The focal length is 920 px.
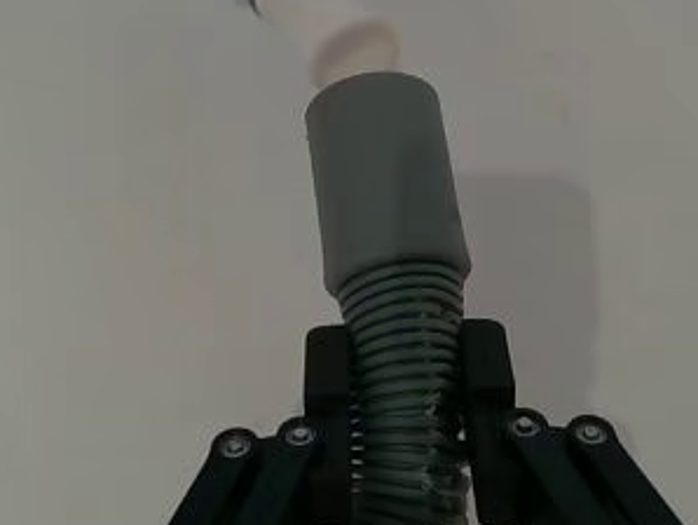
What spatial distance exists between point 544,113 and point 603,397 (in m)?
0.09

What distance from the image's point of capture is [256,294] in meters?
0.24

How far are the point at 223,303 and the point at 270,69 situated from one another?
7.7 cm

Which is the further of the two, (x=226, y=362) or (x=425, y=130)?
(x=226, y=362)

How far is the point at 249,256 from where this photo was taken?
0.24 meters

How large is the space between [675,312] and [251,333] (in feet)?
0.38

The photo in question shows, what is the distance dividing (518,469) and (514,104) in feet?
0.52

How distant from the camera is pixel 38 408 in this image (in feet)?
0.72

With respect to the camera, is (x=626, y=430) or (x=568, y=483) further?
(x=626, y=430)

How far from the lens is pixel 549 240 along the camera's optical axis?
0.26 m

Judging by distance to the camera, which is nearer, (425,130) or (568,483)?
(568,483)

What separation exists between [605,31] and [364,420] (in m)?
0.19

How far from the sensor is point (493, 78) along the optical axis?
11.17 inches

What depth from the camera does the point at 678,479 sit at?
235 millimetres

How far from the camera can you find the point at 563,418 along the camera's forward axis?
0.24m

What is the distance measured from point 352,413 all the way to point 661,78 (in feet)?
0.62

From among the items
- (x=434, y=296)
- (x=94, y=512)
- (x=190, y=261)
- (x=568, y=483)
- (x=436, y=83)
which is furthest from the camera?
(x=436, y=83)

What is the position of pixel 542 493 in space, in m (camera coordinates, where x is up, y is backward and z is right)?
(-0.033, -0.137, 0.028)

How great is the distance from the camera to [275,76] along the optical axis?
272mm

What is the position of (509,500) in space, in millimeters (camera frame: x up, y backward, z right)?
(-37, -148, 25)

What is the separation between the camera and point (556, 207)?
26.6 cm

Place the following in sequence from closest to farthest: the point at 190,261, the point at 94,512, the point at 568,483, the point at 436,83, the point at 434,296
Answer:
the point at 568,483 → the point at 434,296 → the point at 94,512 → the point at 190,261 → the point at 436,83

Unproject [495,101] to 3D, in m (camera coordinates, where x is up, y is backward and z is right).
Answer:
(0.050, -0.280, 0.045)
